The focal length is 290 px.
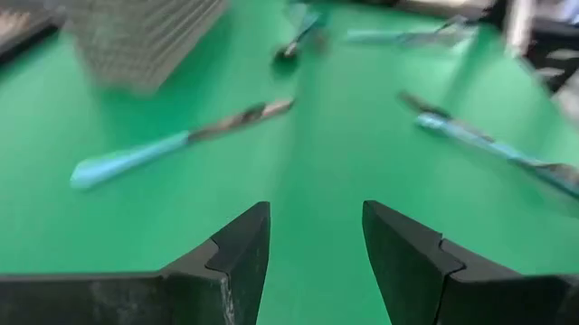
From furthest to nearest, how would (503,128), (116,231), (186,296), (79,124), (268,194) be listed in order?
(503,128) > (79,124) > (268,194) > (116,231) > (186,296)

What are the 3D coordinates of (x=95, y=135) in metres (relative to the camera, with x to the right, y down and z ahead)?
(-0.192, -0.029, 0.284)

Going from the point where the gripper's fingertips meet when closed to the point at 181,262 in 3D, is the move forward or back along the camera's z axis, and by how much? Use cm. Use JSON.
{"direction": "back", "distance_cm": 4.7}

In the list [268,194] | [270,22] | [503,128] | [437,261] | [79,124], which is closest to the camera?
[437,261]

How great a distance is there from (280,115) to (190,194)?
140mm

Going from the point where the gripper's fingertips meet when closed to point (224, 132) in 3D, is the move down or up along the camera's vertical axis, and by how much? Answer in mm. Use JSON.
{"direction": "up", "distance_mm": 54}

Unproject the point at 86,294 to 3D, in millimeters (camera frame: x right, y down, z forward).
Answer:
(-25, 15, 35)

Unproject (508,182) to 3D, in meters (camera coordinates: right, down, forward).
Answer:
(0.231, 0.019, 0.309)

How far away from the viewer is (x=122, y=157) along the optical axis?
26.7 centimetres

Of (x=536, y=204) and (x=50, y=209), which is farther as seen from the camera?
(x=536, y=204)

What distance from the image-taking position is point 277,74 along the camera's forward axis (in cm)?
39.2

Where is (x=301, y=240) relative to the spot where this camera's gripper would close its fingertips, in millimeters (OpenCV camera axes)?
(-2, 42, 128)

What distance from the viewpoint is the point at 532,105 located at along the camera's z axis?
416 millimetres

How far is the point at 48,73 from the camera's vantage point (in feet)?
1.11

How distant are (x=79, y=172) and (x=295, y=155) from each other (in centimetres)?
19.4

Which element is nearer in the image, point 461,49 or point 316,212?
point 316,212

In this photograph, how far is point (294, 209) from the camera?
25.6cm

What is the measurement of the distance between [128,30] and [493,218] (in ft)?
1.32

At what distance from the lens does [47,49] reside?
0.37 metres

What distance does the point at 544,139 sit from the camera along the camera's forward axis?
36.5 cm

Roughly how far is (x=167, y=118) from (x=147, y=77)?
0.06m

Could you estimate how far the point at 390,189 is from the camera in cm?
28.5

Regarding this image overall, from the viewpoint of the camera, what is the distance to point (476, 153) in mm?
332

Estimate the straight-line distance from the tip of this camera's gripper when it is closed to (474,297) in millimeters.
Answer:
63

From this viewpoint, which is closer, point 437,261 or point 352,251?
point 437,261

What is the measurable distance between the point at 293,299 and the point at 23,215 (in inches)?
8.45

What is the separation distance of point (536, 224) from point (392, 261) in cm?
28.5
